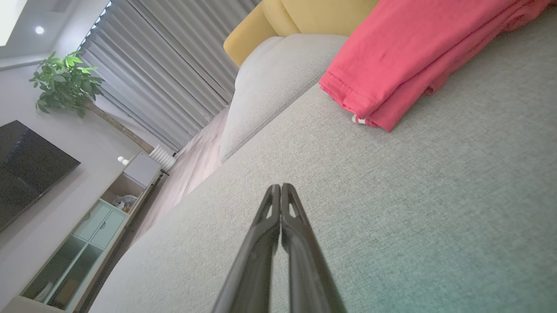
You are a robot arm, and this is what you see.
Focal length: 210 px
- How far away does the spot at [78, 91] sit from the point where this was shot? Tell me briefly.
- Around 2.59 m.
- How far away does the spot at [392, 12] sit from the point where this was shot? Tell me briefly.
- Around 0.21 m.
- How far away does the spot at [416, 106] sit from the point where this was shot? Tell me briefly.
- Around 0.19 m.
- How far away does the spot at [63, 95] sit from the point where this was shot? Tell me briefly.
- Around 2.43 m.
- How far away does the spot at [95, 144] sit from the point where this was shot? Tell me briefly.
- Around 2.76 m.
- How far away does the spot at [163, 104] sit from the point where this was shot? Tell me briefly.
- Around 3.52 m.
